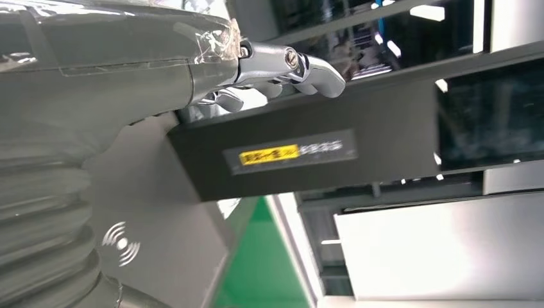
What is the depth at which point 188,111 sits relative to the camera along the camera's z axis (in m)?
0.521

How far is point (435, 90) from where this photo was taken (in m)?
0.339
